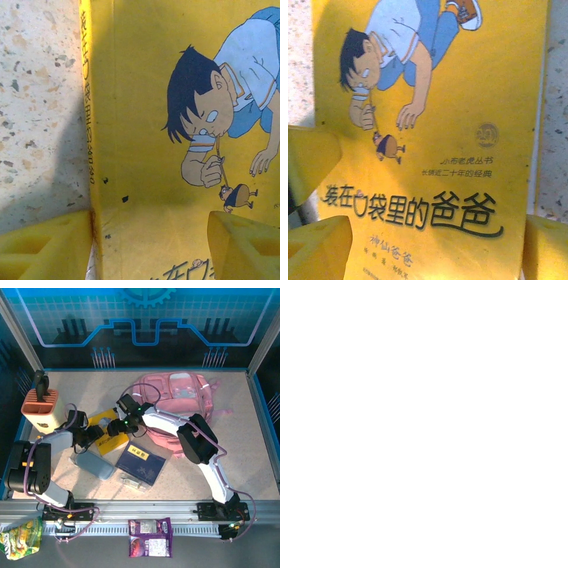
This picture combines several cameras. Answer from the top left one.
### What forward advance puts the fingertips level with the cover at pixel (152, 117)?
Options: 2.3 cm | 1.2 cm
1.2 cm

